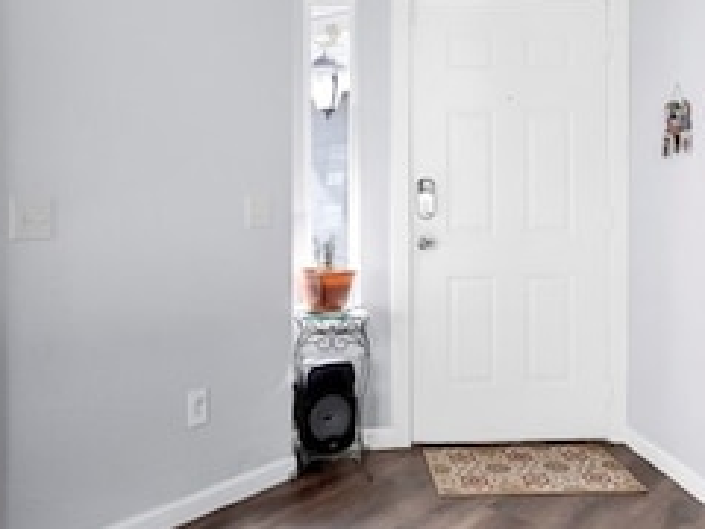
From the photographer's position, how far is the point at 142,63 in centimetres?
245

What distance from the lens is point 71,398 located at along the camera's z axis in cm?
235

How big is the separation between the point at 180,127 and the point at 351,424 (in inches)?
54.4

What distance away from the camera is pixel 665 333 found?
3140 millimetres

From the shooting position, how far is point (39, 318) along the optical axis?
7.40ft

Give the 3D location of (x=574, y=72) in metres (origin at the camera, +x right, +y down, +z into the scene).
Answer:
(0.95, -0.84, 3.32)

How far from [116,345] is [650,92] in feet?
7.47

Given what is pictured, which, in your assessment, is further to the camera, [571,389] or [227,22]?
[571,389]

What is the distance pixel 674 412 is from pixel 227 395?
5.59 feet

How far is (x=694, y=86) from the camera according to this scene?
9.29 ft

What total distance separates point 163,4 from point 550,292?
6.61 feet

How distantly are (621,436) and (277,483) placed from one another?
150 centimetres

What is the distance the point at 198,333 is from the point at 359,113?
120 cm

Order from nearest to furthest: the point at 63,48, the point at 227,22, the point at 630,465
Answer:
the point at 63,48 → the point at 227,22 → the point at 630,465

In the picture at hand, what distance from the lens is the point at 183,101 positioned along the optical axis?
2.59 meters

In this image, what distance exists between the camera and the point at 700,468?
2.91 meters

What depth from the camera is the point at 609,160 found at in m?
3.37

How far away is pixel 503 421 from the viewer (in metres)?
3.47

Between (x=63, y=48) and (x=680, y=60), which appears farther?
(x=680, y=60)

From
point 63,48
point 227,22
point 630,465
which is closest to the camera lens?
point 63,48

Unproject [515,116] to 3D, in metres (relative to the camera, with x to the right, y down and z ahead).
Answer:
(0.70, -0.65, 3.34)

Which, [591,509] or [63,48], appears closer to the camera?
[63,48]

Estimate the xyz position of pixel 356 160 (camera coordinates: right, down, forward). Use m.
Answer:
(0.01, -0.46, 3.32)
